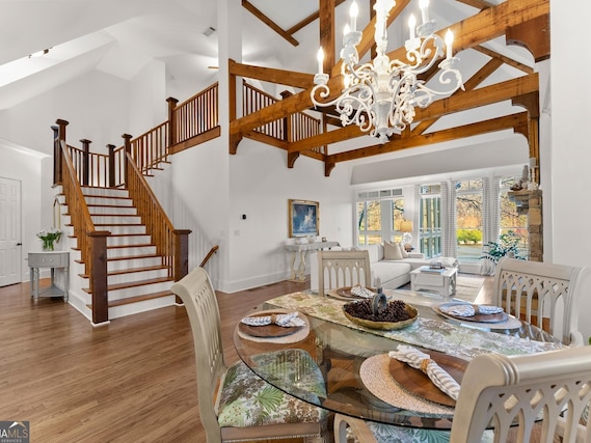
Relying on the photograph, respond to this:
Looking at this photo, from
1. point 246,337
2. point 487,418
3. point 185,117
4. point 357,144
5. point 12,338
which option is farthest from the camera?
point 357,144

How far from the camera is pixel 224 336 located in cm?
304

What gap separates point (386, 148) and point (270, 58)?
12.2ft

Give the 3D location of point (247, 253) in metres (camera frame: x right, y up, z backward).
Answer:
(-0.89, -0.60, -5.38)

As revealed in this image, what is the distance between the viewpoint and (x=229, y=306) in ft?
13.7

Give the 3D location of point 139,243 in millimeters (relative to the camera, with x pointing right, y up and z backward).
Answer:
(-2637, -370, -4910)

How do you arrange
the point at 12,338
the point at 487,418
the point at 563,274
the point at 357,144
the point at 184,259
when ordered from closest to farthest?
the point at 487,418 → the point at 563,274 → the point at 12,338 → the point at 184,259 → the point at 357,144

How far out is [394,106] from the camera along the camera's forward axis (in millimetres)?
2427

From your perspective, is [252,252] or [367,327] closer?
[367,327]

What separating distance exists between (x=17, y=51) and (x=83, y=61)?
4.32 m

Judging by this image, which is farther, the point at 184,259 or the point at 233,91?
the point at 233,91

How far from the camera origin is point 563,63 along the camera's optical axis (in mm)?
2070

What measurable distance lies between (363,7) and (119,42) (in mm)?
5513

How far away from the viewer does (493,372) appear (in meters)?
0.46

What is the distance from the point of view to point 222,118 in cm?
522

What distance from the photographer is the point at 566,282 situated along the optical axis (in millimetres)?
1537

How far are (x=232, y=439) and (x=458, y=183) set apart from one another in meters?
7.71

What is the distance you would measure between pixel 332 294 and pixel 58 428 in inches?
71.0

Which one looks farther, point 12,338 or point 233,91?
point 233,91

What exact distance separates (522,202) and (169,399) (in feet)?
15.3

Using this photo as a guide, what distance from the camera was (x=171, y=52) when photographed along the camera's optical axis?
7.09m

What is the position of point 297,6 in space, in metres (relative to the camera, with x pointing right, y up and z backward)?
(0.04, 4.36, -5.88)

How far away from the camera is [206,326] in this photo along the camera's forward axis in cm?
130
